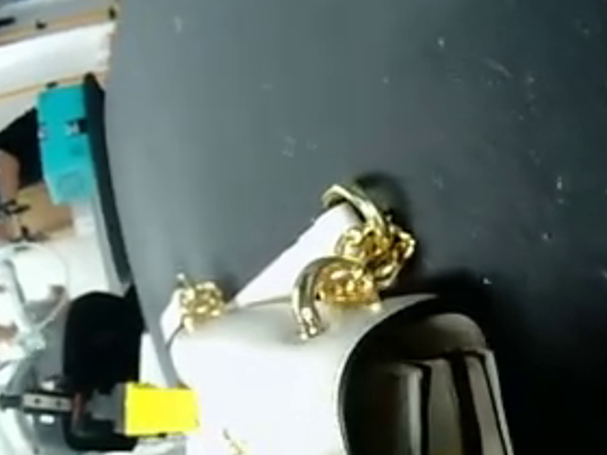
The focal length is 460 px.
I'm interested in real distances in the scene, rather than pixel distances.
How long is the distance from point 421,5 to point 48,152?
4.899ft

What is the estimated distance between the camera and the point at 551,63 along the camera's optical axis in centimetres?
6.3

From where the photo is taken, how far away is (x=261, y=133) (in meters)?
0.165

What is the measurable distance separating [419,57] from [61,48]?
3557 millimetres

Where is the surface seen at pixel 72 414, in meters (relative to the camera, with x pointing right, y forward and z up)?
(-0.155, 0.255, -0.113)

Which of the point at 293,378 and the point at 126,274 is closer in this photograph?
the point at 293,378

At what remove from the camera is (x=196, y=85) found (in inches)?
9.00

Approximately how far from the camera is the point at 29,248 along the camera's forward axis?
2.118 metres

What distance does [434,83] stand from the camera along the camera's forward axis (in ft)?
0.285

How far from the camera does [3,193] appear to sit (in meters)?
1.318

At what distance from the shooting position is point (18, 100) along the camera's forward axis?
8.268 feet

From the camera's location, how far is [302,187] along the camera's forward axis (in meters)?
0.145

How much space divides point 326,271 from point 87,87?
149.8cm

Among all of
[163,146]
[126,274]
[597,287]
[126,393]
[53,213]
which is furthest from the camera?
[53,213]

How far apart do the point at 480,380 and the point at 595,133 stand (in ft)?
0.186

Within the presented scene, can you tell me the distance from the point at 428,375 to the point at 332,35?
0.289ft

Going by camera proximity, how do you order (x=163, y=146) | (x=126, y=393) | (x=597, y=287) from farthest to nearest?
1. (x=163, y=146)
2. (x=126, y=393)
3. (x=597, y=287)

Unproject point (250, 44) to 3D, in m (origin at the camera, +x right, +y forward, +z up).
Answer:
(-0.021, 0.162, 0.069)

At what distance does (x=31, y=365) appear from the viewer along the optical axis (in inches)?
12.57

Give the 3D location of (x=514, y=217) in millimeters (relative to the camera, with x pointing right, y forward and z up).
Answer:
(37, 75, 3)

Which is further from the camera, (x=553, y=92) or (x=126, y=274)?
(x=126, y=274)

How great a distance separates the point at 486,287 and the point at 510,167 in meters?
0.025

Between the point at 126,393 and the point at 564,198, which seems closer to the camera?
the point at 564,198
